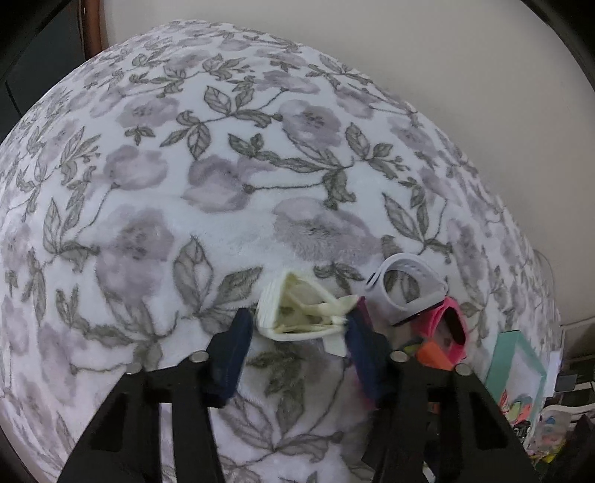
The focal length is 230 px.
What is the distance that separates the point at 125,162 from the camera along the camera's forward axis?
5.48 inches

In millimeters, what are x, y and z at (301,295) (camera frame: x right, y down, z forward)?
(3, 24, 133)

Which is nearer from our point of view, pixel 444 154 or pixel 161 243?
pixel 161 243

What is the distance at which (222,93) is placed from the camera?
0.605ft

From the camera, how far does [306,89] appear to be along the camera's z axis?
8.43 inches

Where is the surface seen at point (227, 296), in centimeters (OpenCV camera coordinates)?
(-4.2, 2.5, 13.2)

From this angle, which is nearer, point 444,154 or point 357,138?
point 357,138

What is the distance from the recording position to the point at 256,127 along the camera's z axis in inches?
7.01

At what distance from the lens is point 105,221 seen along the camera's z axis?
12.2cm

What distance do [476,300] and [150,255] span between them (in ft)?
0.970

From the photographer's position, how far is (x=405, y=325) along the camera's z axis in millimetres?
156

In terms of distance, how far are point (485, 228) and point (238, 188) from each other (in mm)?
296

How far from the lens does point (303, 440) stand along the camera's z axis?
114 millimetres

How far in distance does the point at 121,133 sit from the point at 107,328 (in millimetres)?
173

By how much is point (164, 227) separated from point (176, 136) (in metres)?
0.087

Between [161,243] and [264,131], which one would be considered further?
[264,131]

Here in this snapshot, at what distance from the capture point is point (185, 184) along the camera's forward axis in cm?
14.7

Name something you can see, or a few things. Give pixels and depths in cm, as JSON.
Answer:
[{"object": "cream clip", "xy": [298, 314], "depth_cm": 13.6}]
